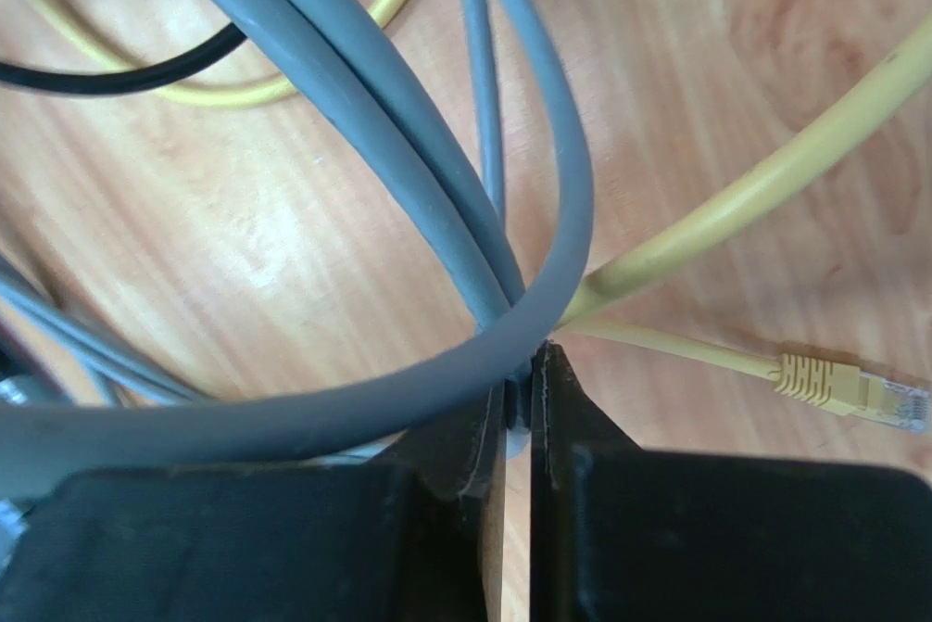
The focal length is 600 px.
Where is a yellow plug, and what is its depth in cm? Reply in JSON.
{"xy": [818, 382], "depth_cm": 18.2}
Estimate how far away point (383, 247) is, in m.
0.207
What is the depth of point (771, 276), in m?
0.173
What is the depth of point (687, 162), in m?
0.164
